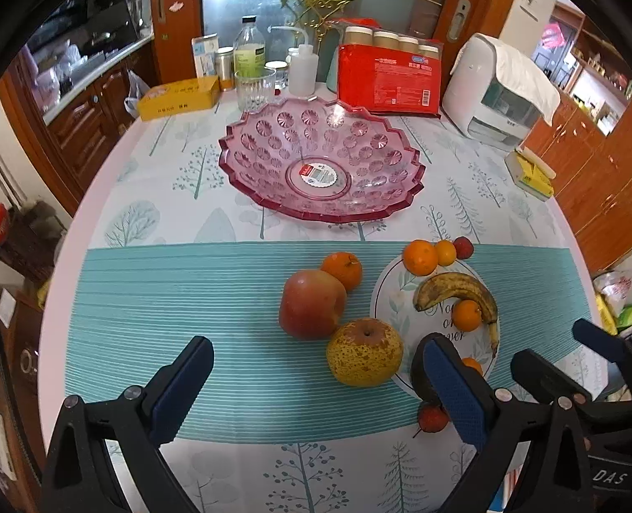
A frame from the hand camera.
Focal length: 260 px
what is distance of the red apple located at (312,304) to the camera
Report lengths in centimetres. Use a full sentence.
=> From where the picture was taken, the red apple located at (312,304) is about 21.9 cm away.
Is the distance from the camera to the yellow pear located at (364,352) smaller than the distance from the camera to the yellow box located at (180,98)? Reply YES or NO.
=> YES
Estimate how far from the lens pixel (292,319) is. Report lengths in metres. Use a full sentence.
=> From the viewpoint of this photo, pixel (292,319) is 0.218 m away.
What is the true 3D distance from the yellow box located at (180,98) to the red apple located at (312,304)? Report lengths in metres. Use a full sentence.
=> The 3D distance between the yellow box located at (180,98) and the red apple located at (312,304) comes to 0.522 m.
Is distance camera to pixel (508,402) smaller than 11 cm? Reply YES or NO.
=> YES
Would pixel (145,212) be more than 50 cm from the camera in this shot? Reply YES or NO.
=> NO
